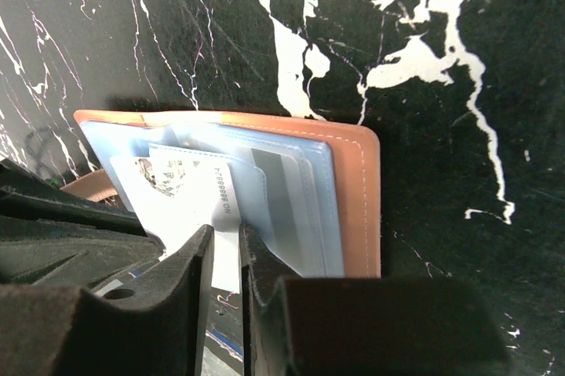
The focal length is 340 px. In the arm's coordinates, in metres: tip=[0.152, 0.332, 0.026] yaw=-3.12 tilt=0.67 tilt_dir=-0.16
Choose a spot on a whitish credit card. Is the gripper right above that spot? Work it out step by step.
Whitish credit card: pixel (179, 197)
Spot straight below the gripper: (227, 228)
Offset right in the picture ≈ -0.024 m
Offset up in the picture ≈ 0.009 m
Picture right, in the arm's axes = (cos(yaw), sin(yaw)) = (cos(-3.12), sin(-3.12)) = (-1.000, -0.022)
Picture up, in the arm's axes = (-sin(yaw), cos(yaw)) = (0.022, -1.000)
Move = offset right × picture right + offset up × picture up = -0.024 × (-1.000, -0.022) + 0.009 × (0.022, -1.000) = (0.024, -0.008) m
New position = tip + move = (0.152, 0.332) + (0.024, -0.008) = (0.176, 0.324) m
Length of the move = √(0.024² + (-0.008)²) = 0.025 m
Lined up (within 0.02 m)? 0.025 ≥ 0.02, so no
